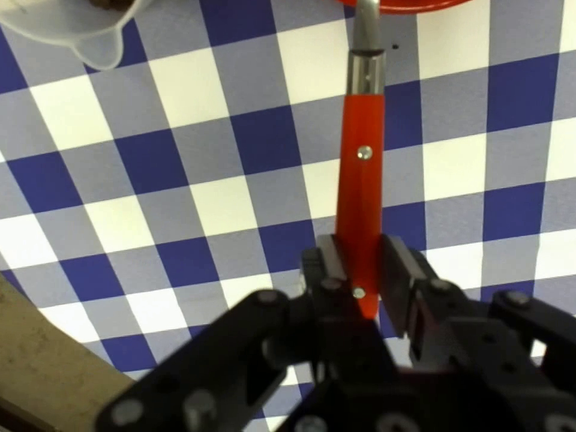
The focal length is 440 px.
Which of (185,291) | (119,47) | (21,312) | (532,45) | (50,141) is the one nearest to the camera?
(119,47)

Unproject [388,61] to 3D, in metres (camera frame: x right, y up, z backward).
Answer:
(0.061, 0.094, -0.269)

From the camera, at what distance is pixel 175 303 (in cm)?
36.4

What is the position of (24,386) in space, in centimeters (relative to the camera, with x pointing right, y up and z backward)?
(-86.9, -56.4, -143.1)

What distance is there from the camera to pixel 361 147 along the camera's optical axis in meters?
0.15

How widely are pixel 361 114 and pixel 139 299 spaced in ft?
0.91

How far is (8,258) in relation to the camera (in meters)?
0.34

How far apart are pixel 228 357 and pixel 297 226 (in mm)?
231

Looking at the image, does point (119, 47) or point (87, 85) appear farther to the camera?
point (87, 85)

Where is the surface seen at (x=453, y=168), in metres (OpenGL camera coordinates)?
(0.112, 0.033, -0.303)

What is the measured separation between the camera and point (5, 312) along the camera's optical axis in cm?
129.4

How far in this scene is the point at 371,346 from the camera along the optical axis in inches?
3.79

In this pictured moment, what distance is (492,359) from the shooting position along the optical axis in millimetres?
93

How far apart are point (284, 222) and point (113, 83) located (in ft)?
0.49

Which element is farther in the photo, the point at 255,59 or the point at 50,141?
the point at 50,141

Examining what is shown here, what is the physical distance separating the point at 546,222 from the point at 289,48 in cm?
22.1

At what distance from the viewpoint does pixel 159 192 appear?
1.032 ft

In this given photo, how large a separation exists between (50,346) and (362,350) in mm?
1511

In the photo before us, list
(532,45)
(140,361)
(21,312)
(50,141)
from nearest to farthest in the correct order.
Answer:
(532,45)
(50,141)
(140,361)
(21,312)

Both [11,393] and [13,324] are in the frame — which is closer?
[13,324]

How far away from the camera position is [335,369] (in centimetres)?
9.0

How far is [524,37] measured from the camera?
0.26m

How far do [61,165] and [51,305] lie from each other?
5.24 inches
